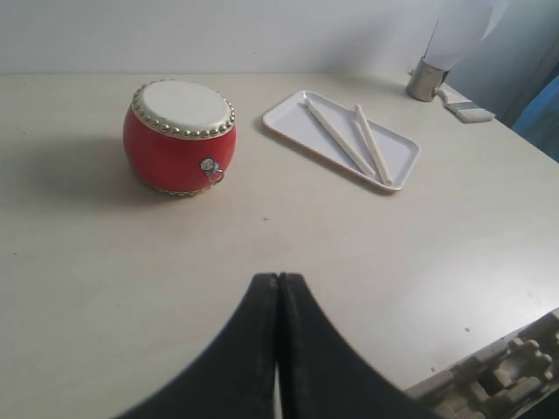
From where this photo was taken, how far away is the paintbrush at (463, 106)? Roughly is fine.

The estimated depth of the paintbrush at (463, 106) from the camera is 96 cm.

Tell me how far into the scene the white tray at (287, 125) sits, measured from the camera. Roughly is fine.

The picture puts the white tray at (287, 125) at a depth of 73 cm.

Tell me how far into the scene the red drum at (181, 134) sits, measured from the camera. Roughly is fine.

Along the camera's viewing axis, the red drum at (181, 134) is 47 cm out.

What distance separates the spot at pixel (461, 24) from the camera? Roughly is fine.

The camera is separated from the spot at pixel (461, 24) by 82 cm.

